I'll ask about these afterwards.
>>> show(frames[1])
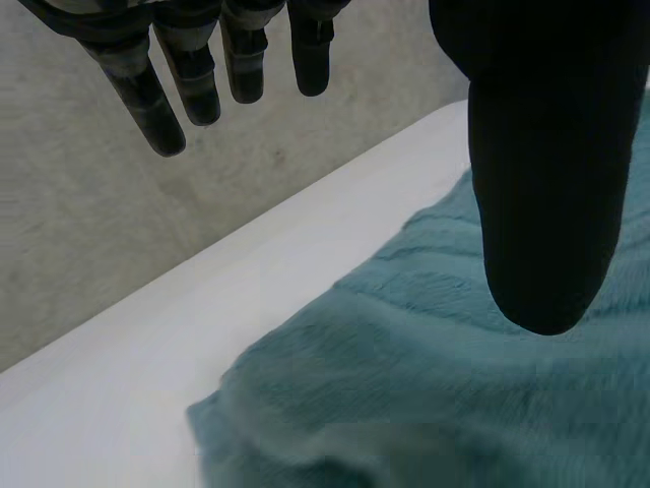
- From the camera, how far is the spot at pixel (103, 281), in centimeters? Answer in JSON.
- {"result_cm": 57.1}
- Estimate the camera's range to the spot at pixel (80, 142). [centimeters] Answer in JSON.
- {"result_cm": 54.2}
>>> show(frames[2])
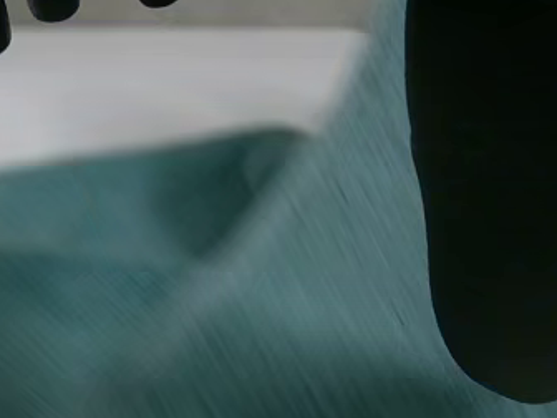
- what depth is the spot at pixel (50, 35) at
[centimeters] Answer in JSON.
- {"result_cm": 67.0}
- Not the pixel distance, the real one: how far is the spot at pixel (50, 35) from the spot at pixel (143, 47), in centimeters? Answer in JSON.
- {"result_cm": 10.3}
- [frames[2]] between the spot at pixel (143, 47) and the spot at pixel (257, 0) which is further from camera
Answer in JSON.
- {"result": "spot at pixel (257, 0)"}
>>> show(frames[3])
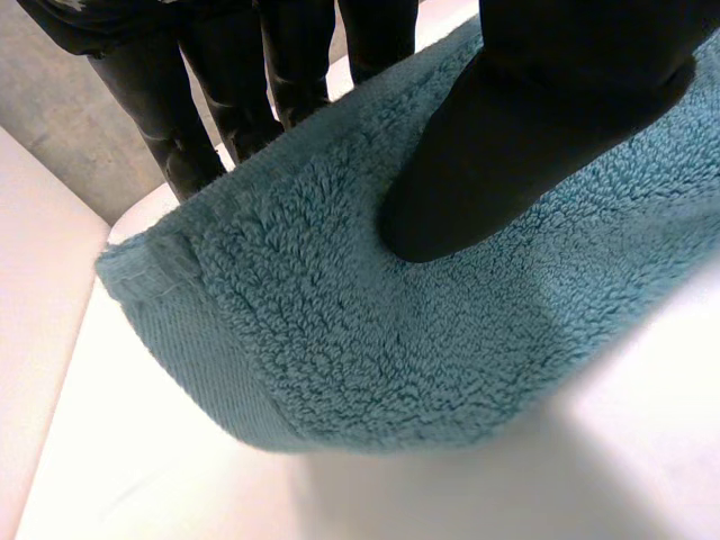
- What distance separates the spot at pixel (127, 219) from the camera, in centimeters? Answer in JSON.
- {"result_cm": 63.1}
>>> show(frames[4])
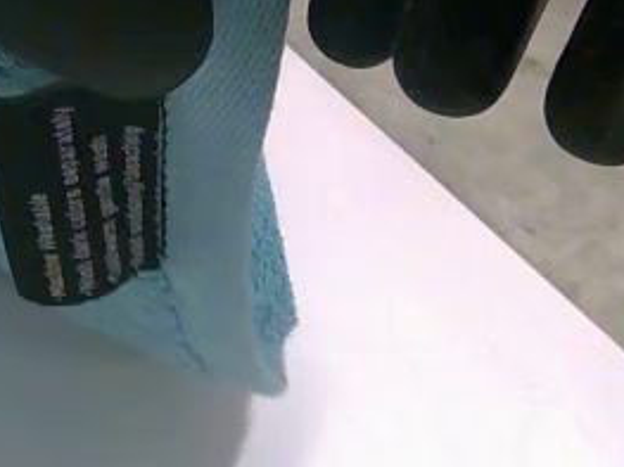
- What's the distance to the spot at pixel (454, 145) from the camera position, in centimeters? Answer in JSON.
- {"result_cm": 67.2}
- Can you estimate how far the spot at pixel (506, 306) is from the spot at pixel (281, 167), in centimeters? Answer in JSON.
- {"result_cm": 17.1}
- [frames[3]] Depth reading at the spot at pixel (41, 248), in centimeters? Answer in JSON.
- {"result_cm": 47.0}
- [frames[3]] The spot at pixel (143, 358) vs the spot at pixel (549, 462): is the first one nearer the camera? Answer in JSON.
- {"result": false}
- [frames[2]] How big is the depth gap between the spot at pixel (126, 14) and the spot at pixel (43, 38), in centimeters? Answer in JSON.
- {"result_cm": 10.2}
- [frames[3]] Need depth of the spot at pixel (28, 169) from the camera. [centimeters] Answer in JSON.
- {"result_cm": 55.2}
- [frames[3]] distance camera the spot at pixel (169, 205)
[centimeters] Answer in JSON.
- {"result_cm": 58.0}
